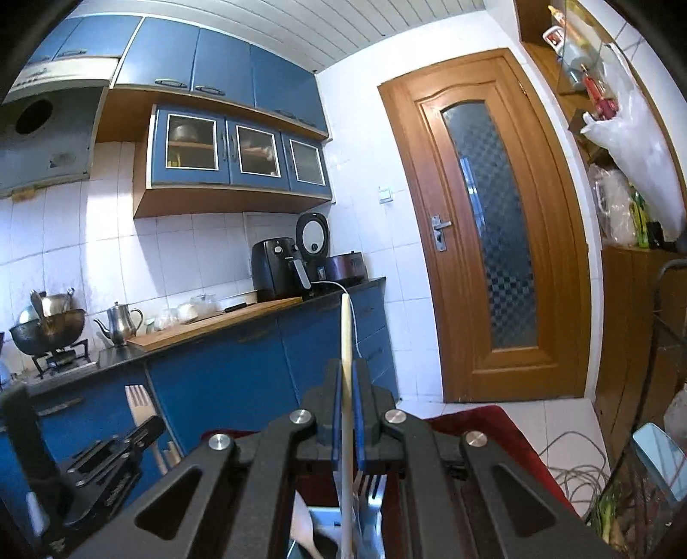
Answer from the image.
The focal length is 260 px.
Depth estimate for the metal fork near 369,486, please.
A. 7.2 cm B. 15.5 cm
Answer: B
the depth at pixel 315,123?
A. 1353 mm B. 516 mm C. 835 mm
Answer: A
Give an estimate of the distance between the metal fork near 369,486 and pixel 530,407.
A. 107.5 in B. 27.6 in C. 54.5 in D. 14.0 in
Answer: C
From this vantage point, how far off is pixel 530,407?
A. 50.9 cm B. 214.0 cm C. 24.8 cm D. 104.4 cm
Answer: D
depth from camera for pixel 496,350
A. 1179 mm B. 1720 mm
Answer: A
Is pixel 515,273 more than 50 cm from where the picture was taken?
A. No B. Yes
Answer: B
